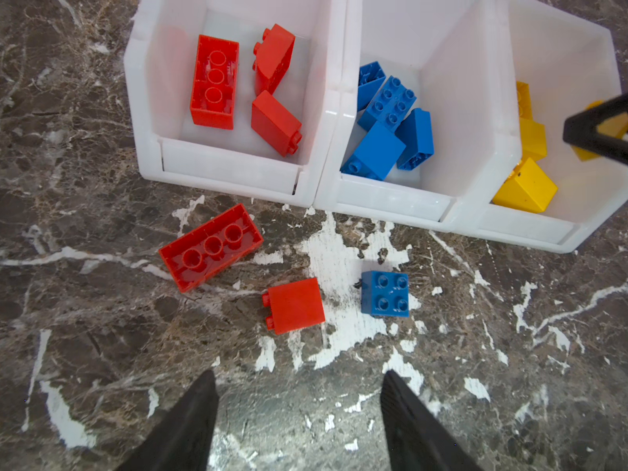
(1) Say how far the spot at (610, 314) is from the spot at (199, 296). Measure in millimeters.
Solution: 401 millimeters
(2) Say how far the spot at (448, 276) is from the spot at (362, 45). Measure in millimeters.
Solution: 223 millimeters
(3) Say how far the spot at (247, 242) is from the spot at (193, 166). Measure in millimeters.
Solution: 60 millimeters
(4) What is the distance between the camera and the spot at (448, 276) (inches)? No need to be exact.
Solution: 10 inches
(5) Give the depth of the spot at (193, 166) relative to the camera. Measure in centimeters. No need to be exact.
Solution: 17 centimeters
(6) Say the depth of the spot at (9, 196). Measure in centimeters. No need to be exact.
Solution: 17 centimeters
